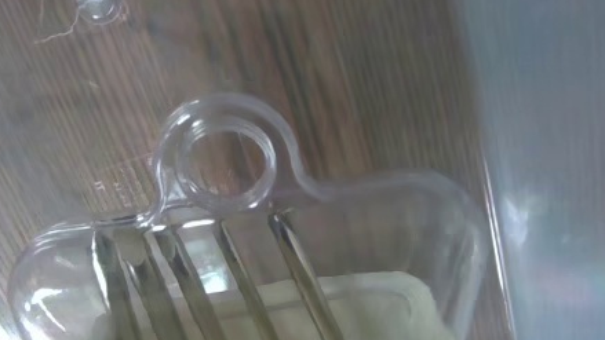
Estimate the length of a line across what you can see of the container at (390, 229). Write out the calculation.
True size ≈ 14.8 cm
Edge pixels: (15, 267), (484, 267)
Apparent size = 484 − 15 = 469 px
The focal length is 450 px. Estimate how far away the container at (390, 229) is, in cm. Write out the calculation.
Distance = focal length × true size / apparent size = 450 × 14.8 / 469 = 14.2 cm
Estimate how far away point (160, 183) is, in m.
0.13
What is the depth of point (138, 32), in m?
0.12
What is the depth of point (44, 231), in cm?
13.6
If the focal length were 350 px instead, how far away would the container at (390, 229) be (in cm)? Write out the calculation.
Distance = focal length × true size / apparent size = 350 × 14.8 / 469 = 11.0 cm
